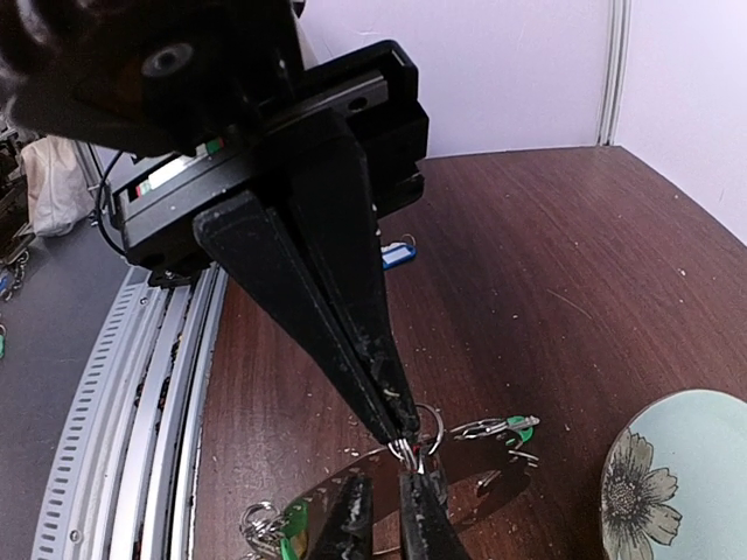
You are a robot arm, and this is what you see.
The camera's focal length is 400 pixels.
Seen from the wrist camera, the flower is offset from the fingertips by 17.0 cm to the right.
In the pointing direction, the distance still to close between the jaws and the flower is 5.0 cm.
